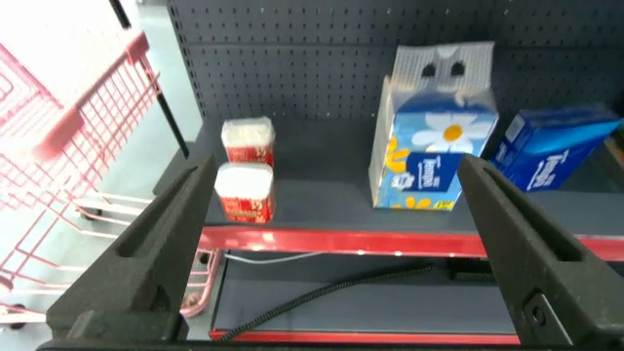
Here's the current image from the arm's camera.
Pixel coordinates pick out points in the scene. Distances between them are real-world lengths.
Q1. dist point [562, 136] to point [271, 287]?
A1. 29.8 inches.

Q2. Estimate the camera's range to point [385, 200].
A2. 21.8 inches.

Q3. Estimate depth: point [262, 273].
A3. 37.2 inches.

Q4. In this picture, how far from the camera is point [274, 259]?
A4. 38.2 inches.

